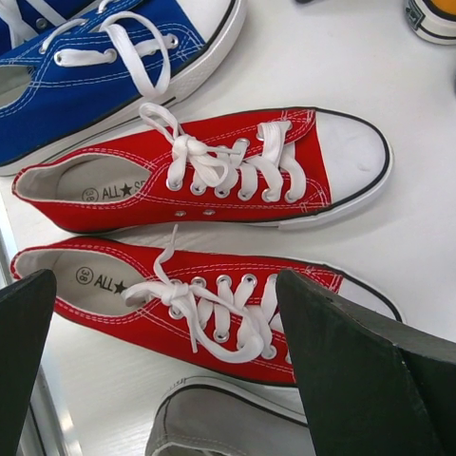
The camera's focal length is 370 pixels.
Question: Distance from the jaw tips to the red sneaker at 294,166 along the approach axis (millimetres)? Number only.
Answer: 104

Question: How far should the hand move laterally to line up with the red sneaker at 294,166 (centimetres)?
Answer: right: 8.2

